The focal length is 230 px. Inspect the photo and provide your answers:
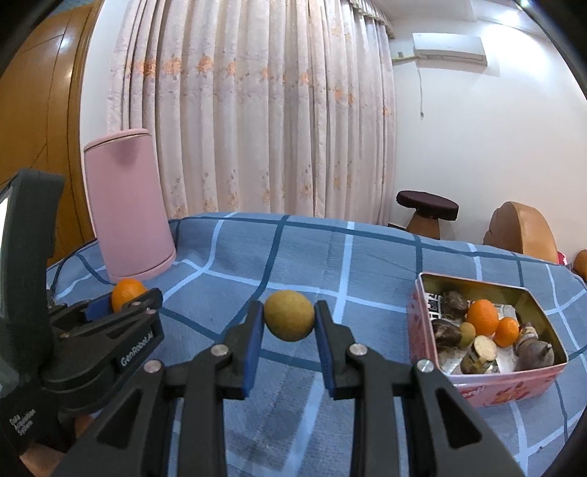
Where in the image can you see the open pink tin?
(488, 385)

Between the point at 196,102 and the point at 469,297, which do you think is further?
the point at 196,102

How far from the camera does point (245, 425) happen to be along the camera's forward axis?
4.94 inches

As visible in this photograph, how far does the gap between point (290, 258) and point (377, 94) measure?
212.3 cm

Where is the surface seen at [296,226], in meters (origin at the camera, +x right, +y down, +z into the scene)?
(0.014, -0.037, 0.335)

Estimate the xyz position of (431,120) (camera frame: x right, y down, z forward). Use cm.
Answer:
(151.6, -136.2, 168.1)

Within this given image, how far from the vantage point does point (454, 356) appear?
16.2 cm

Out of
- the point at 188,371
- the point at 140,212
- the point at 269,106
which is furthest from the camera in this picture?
the point at 269,106

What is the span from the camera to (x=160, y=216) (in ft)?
1.03

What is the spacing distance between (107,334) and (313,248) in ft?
0.89

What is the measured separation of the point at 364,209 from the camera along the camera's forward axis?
2024 millimetres

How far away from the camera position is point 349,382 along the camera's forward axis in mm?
65

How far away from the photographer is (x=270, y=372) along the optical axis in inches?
6.80

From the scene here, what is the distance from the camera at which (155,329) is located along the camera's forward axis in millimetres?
104

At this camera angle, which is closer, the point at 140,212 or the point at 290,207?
the point at 140,212

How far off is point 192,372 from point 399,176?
265.1 cm

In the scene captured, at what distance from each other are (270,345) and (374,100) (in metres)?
2.20

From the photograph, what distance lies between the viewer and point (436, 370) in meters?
0.06
